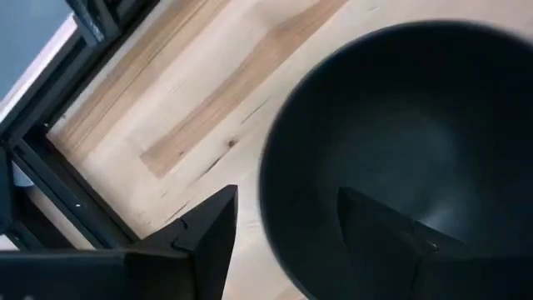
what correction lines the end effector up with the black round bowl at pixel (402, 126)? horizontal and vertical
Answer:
Right: 7.7 cm and up: 1.2 cm
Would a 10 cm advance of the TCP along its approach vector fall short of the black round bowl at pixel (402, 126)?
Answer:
Nope
